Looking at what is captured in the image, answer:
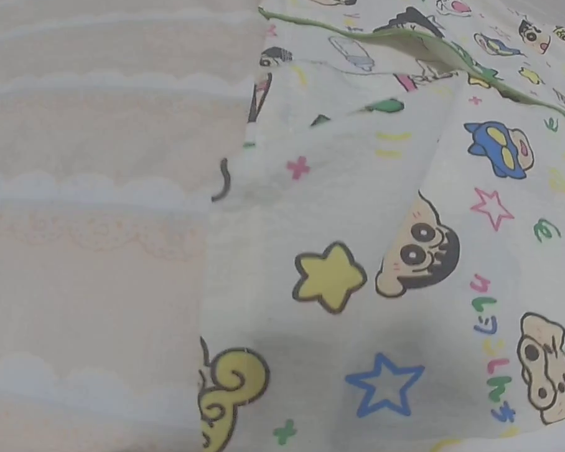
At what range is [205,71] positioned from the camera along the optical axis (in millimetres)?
170

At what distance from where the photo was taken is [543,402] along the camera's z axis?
103mm

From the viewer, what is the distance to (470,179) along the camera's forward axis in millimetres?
146

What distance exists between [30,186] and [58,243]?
0.120 ft

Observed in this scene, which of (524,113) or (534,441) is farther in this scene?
(524,113)

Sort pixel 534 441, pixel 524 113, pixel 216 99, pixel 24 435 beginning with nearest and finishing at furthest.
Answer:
pixel 24 435 < pixel 534 441 < pixel 216 99 < pixel 524 113

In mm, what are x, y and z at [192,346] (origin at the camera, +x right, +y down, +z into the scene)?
(-30, 39, 98)

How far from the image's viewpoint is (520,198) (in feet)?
0.486

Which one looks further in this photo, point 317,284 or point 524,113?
point 524,113

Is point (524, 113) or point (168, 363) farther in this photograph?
point (524, 113)

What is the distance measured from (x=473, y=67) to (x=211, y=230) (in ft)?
0.703

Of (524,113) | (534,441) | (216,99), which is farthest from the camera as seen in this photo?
(524,113)

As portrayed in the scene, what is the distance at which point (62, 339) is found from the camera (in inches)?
3.64

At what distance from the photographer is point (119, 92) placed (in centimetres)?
15.6

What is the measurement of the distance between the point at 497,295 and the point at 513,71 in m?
0.205

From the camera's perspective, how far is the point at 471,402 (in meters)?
0.100

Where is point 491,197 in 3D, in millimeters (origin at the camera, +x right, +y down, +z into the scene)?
(99, -18, 143)

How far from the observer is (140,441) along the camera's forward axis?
3.28 inches

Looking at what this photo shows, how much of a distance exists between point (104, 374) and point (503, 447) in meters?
0.157

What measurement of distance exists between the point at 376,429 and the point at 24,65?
0.276 m

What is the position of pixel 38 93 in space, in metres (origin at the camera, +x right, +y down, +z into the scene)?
(-0.133, -0.082, 0.153)

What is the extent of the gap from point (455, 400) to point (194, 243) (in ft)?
0.373

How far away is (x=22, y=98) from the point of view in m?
0.151
